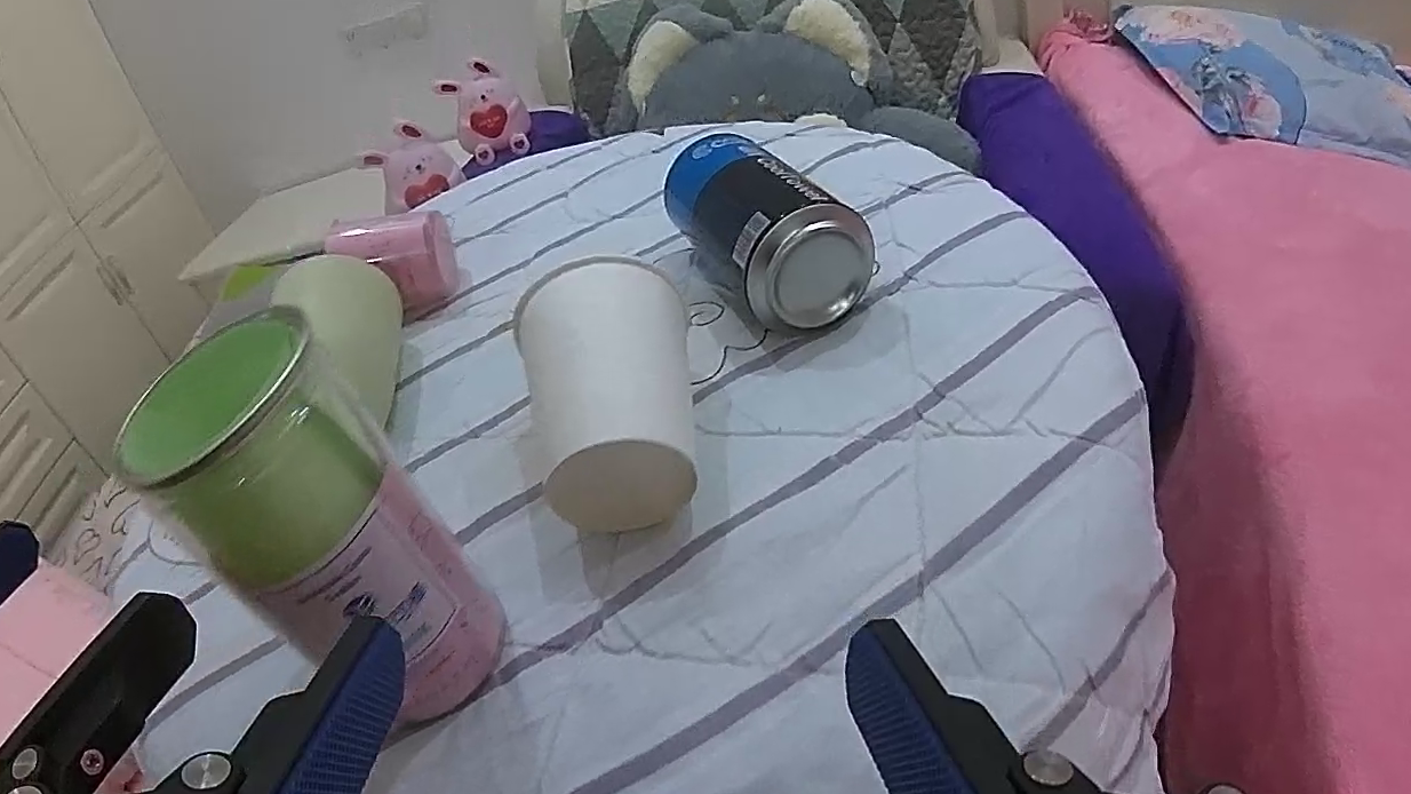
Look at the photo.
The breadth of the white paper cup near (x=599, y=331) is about 56mm.
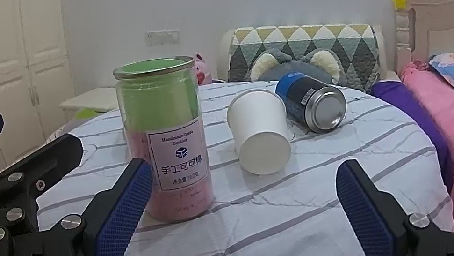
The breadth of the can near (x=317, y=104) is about 60mm.
